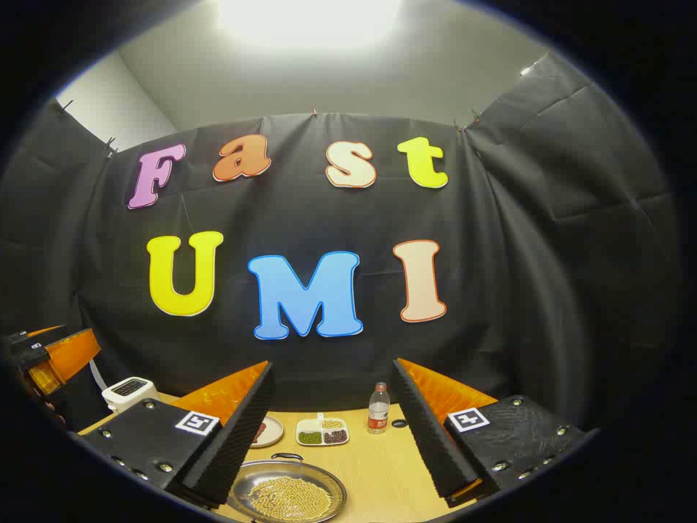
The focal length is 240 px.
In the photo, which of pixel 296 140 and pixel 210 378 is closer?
pixel 210 378

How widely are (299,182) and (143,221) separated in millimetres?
663

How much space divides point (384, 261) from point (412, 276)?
108 millimetres

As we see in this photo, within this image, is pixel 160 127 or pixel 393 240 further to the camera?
pixel 160 127

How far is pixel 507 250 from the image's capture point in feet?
2.303

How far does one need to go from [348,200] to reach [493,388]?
971mm

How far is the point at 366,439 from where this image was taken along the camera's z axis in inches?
19.52

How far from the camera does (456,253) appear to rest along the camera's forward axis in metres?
0.767

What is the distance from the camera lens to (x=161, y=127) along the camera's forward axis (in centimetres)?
135.5

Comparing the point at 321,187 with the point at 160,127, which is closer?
the point at 321,187

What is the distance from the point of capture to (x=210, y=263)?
0.670 metres

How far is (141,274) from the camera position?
0.606m

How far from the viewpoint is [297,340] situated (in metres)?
0.666

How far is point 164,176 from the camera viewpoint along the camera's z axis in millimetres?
706

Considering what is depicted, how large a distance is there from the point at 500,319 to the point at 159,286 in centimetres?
123.5

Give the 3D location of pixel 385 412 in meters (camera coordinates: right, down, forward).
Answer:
(0.114, 0.467, 0.506)

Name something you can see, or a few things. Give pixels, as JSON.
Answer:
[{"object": "shallow metal pot", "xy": [288, 493]}]

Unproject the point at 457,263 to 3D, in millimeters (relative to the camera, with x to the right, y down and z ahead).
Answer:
(388, 5, 761)
